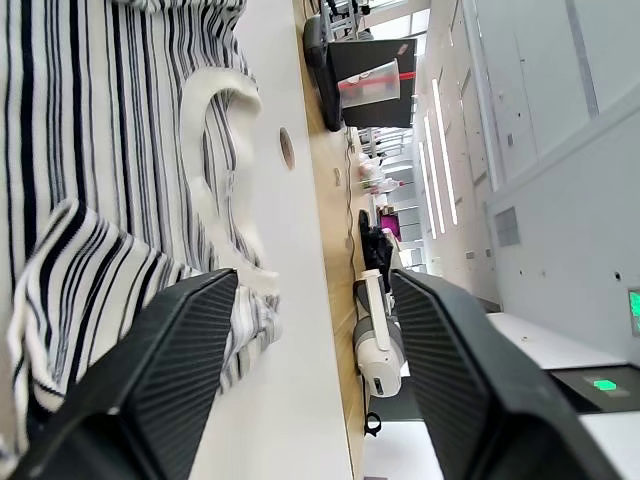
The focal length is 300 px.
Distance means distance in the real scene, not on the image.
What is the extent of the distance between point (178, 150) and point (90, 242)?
0.250ft

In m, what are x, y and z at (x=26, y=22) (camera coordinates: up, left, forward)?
(0.081, 0.100, 0.099)

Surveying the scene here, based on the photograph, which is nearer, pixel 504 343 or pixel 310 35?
pixel 504 343

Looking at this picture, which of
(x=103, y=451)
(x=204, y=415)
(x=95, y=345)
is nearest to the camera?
(x=103, y=451)

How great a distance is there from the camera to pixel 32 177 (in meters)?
0.101

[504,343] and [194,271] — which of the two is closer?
[504,343]

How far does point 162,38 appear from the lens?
0.169 m

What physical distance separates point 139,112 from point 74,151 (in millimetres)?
45

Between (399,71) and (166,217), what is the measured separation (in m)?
0.829

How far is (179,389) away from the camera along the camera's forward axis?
0.067 meters

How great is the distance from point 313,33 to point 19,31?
59.6cm

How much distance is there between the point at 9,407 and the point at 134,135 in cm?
11.6

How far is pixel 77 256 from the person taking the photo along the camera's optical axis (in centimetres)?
11.0

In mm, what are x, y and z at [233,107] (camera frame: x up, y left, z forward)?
(111, 62, 223)

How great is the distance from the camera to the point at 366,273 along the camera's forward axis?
29.61 inches

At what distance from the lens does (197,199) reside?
173mm

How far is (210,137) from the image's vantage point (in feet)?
0.638

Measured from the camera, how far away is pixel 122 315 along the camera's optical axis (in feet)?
0.402

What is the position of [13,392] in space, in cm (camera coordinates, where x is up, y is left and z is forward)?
(-4.0, 9.0, 8.8)

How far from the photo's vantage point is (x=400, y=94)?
32.41 inches

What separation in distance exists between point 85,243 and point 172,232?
45mm

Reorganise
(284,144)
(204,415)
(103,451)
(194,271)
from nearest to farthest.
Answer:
1. (103,451)
2. (204,415)
3. (194,271)
4. (284,144)
